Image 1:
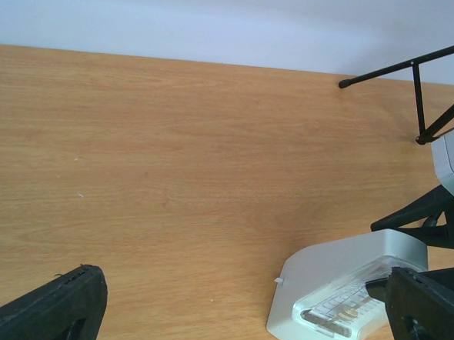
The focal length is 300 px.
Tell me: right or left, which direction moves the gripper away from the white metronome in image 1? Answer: Left.
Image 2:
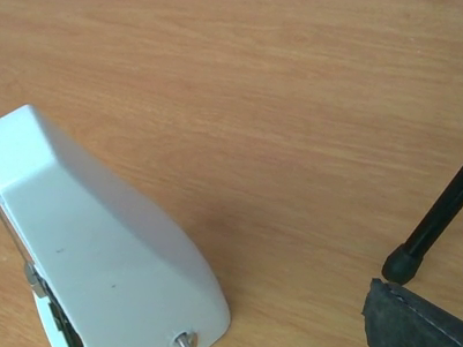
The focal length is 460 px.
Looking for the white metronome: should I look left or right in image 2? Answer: Left.
